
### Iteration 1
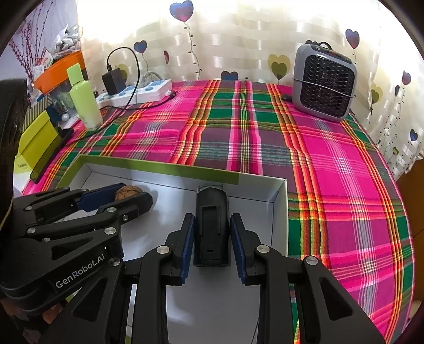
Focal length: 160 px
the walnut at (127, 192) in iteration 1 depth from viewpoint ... 13.5 centimetres

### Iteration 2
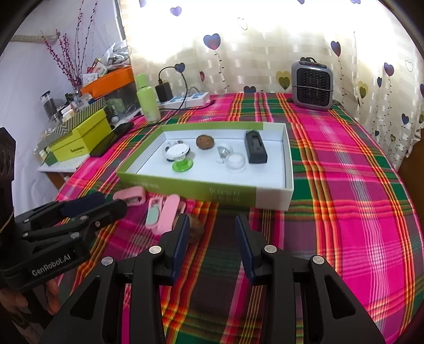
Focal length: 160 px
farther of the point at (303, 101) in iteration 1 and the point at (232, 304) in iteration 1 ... the point at (303, 101) in iteration 1
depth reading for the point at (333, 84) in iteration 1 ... 17.4 centimetres
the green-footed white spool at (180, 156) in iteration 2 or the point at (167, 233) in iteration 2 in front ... the point at (167, 233) in iteration 2
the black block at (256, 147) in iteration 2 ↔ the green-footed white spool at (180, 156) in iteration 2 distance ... 10.8 centimetres
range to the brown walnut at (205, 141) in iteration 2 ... 26.0 centimetres
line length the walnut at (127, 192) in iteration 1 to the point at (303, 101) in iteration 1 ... 28.8 centimetres
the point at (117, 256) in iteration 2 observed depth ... 15.5 centimetres
